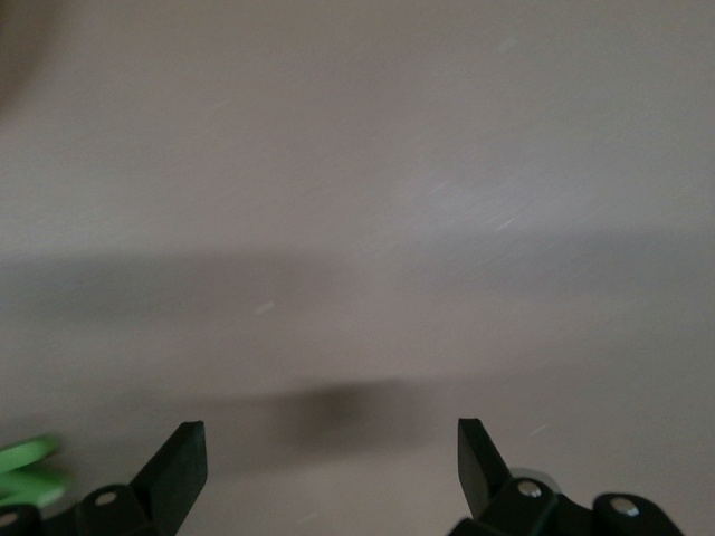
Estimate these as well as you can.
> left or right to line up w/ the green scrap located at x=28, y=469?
Left.
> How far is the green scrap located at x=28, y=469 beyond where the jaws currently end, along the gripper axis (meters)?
0.027m.
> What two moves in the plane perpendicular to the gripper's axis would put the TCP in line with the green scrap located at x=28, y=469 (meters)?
0.138m to the left / 0.034m down.
